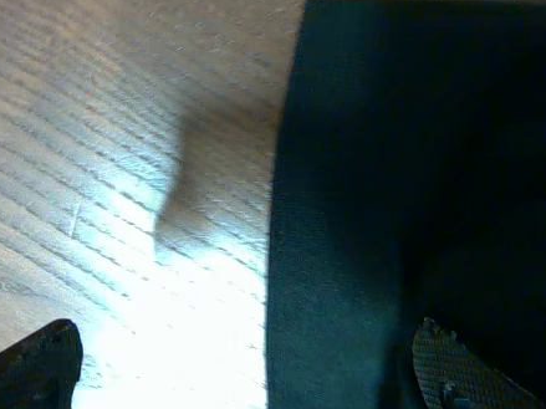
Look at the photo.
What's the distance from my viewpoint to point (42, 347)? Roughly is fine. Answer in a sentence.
The camera is 8 cm from point (42, 347).
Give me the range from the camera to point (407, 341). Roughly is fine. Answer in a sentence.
The depth is 13 cm.
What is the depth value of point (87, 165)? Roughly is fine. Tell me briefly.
Looks like 12 cm.
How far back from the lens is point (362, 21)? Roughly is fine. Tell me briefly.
Looks like 11 cm.
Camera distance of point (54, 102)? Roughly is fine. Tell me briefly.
Roughly 12 cm.
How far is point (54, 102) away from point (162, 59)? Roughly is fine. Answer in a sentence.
That's roughly 4 cm.
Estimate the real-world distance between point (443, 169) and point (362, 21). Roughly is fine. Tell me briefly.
approx 5 cm
